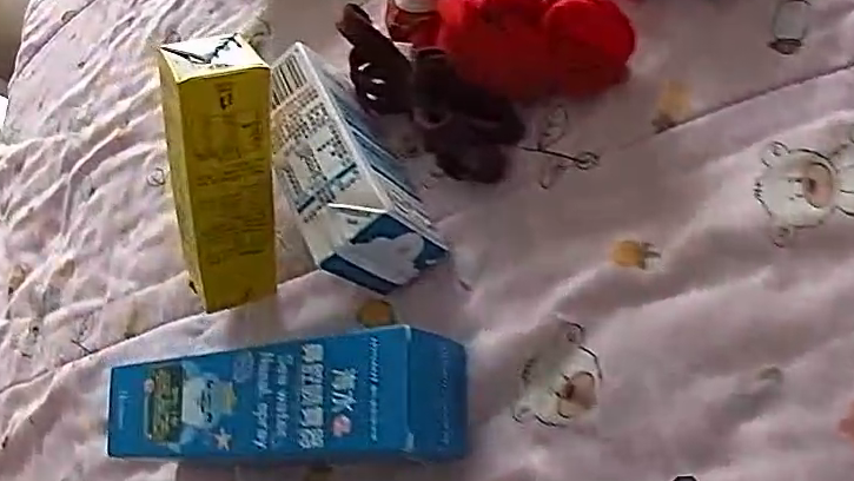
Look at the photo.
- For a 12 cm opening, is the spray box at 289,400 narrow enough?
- yes
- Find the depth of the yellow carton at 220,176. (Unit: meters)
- 0.287 m
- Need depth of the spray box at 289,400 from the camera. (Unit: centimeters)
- 27.4 cm
